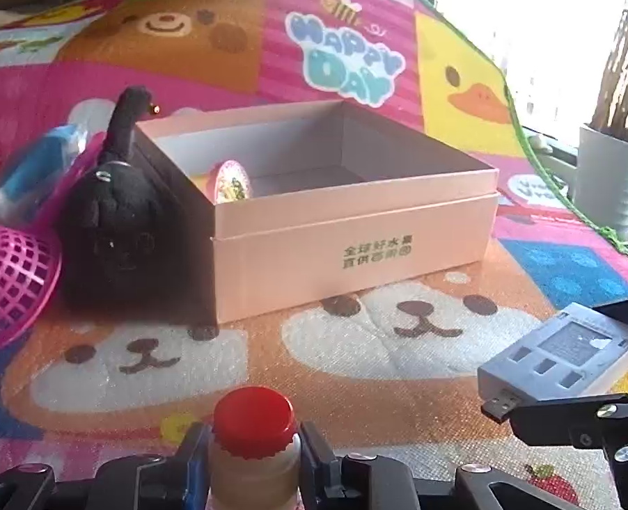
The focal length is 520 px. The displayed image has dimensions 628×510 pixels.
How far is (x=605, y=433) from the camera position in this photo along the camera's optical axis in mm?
143

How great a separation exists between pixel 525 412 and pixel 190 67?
0.402 meters

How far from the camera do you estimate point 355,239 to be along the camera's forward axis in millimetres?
286

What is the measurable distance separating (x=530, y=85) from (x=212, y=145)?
2.333 metres

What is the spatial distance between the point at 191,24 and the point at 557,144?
2.043m

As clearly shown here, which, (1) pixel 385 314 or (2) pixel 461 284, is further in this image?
(2) pixel 461 284

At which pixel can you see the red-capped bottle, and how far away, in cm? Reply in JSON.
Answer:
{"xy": [254, 462], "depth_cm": 11.4}

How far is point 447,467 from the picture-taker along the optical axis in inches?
7.59

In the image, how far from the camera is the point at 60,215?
256mm

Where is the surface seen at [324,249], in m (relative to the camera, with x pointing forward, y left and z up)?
(0.279, -0.005, 0.003)

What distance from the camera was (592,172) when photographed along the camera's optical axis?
156.7cm

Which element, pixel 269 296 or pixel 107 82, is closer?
pixel 269 296

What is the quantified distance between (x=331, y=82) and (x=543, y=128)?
2152mm

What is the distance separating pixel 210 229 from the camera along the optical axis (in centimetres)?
24.8

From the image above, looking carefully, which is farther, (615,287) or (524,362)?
(615,287)

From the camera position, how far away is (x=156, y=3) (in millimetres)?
486

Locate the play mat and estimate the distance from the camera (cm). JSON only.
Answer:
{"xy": [388, 364], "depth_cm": 24.9}

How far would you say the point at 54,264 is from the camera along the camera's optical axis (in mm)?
243

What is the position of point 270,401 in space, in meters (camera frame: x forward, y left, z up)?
(0.123, 0.010, -0.035)
